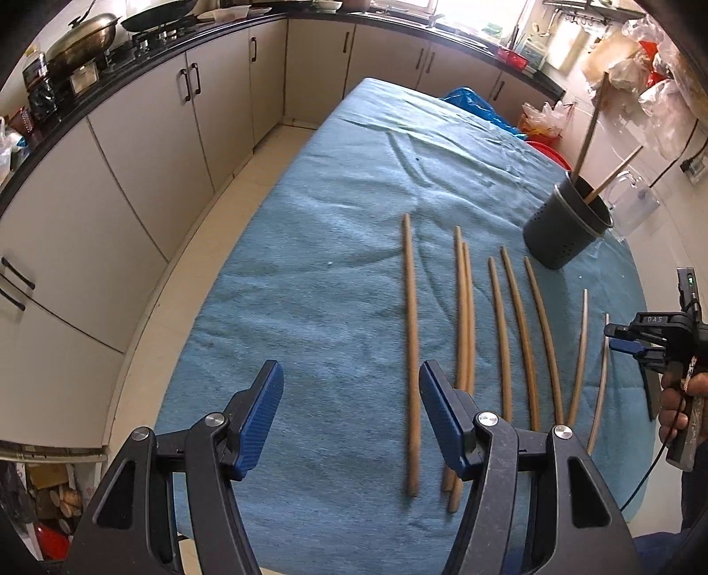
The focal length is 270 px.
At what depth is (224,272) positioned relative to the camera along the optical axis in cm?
19.7

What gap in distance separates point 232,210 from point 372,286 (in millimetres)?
1119

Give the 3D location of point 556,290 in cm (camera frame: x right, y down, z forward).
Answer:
(24.4, -0.6, 25.9)

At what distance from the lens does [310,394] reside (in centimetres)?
17.1

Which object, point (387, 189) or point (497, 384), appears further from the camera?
point (387, 189)

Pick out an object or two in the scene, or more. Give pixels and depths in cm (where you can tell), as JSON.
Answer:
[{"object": "clear jug", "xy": [633, 204]}, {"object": "dark utensil holder", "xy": [564, 228], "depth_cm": 22.1}]

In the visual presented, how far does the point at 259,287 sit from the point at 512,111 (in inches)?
59.98

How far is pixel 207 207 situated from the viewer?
104.9 cm

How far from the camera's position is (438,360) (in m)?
0.198

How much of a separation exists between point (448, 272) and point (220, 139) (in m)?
1.132

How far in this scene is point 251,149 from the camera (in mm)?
1230

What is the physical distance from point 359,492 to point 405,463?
1.49 inches

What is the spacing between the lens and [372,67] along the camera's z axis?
40.08 inches

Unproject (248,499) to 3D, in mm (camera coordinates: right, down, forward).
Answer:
(-68, 134, 131)

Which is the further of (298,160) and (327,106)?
(327,106)

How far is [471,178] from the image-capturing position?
312 mm

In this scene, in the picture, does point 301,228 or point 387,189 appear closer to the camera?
point 301,228

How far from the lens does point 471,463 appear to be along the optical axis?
0.201ft
